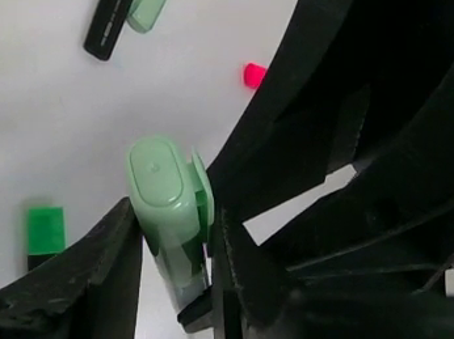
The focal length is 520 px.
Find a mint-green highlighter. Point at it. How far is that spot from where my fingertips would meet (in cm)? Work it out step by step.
Where the fingertips would meet: pixel (175, 214), depth ≈ 14.9 cm
Mint-green highlighter: pixel (172, 198), depth ≈ 12.0 cm
Forward = object depth − fingertip depth = 12.0 − 14.9 = -2.9 cm
Right of the fingertips ≈ 0.0 cm
Down from the fingertips ≈ -0.7 cm
Total distance = √(forward² + right² + down²) = √((-2.9)² + 0.0² + (-0.7)²) = 3.0 cm
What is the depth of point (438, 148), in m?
0.104
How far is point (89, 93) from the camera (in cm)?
41.1
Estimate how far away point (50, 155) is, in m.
0.377
